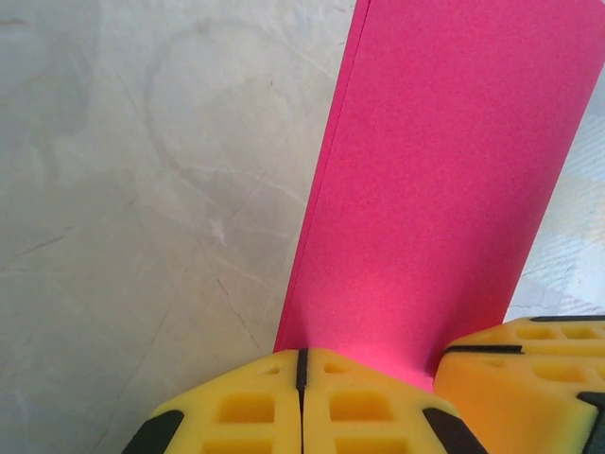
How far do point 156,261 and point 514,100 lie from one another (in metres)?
0.100

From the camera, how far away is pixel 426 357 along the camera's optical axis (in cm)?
11.6

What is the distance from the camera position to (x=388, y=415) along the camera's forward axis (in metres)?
0.064

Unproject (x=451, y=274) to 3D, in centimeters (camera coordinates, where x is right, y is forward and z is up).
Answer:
(4.6, 10.9, -1.4)

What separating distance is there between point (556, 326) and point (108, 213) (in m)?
0.131

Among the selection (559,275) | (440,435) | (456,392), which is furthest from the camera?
(559,275)

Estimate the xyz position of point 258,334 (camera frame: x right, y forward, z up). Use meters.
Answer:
(-0.009, 0.082, -0.023)

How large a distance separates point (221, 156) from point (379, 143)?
1.50 inches

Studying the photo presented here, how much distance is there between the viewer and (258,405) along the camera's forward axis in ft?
0.231

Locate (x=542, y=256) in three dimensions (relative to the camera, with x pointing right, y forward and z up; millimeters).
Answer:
(128, 192, -15)

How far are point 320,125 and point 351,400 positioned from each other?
0.176 feet

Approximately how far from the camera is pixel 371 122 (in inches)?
3.17

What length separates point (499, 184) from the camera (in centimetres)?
10.8

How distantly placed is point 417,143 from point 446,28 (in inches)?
1.01

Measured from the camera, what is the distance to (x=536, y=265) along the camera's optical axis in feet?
0.627

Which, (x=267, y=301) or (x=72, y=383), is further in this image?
(x=267, y=301)

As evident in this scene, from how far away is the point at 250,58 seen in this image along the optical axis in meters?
0.060

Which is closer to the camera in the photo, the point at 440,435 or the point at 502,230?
the point at 440,435

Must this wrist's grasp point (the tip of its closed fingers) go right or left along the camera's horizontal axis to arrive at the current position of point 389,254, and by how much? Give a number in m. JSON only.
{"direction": "right", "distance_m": 0.023}

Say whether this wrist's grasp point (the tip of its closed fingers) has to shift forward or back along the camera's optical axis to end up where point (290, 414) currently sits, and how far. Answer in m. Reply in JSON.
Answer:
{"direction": "back", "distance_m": 0.032}

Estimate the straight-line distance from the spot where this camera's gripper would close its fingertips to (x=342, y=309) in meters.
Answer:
0.018

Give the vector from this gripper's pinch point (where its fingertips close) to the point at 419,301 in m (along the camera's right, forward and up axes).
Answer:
(0.034, 0.013, 0.014)

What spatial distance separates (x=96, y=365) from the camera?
0.200 ft

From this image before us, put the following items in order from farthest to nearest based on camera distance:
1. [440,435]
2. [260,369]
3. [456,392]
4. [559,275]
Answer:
[559,275], [456,392], [260,369], [440,435]

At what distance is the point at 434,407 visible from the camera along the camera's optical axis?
2.46 inches

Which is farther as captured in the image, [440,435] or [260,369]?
[260,369]

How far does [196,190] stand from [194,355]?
3.3 cm
